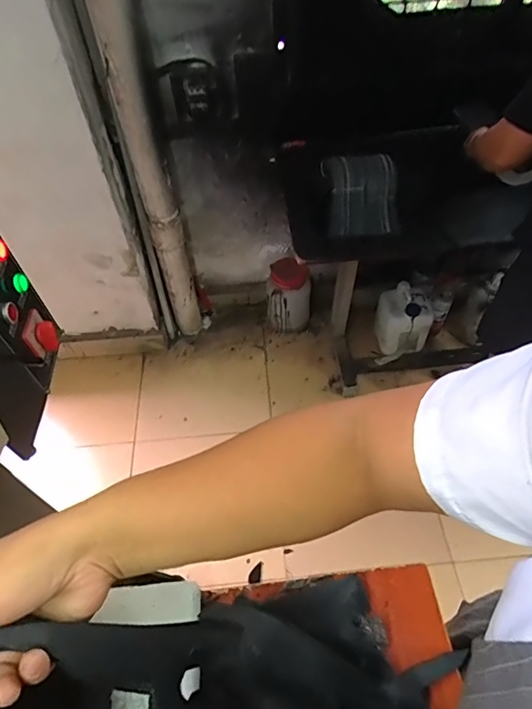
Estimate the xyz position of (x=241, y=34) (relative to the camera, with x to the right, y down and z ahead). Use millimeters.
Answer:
(-58, -756, 1082)

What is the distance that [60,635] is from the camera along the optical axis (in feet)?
0.930

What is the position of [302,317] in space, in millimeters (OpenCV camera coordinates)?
(147, -152, 1860)

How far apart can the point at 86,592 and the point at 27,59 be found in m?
1.146

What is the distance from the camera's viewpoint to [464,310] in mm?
1805

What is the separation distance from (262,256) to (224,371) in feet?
1.567

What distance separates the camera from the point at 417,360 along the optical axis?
1.860m

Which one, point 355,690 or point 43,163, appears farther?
point 43,163

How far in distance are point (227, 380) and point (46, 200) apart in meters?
0.858

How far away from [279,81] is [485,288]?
1084 mm

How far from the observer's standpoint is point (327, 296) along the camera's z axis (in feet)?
6.497

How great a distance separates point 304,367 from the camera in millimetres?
1832

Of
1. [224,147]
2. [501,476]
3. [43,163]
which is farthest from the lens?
[224,147]

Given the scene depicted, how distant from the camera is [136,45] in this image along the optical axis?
105.8 centimetres

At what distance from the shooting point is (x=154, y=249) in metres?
1.567

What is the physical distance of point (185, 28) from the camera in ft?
3.597

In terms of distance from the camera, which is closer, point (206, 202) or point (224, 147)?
point (224, 147)

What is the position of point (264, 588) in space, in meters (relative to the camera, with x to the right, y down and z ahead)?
(-0.001, 0.227, 0.445)

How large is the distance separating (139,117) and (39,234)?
1.654ft

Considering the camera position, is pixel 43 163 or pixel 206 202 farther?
pixel 206 202

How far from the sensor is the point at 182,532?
0.311 meters

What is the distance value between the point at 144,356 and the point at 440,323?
1.184 meters

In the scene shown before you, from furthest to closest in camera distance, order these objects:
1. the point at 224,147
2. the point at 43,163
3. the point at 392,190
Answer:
the point at 224,147 > the point at 43,163 > the point at 392,190
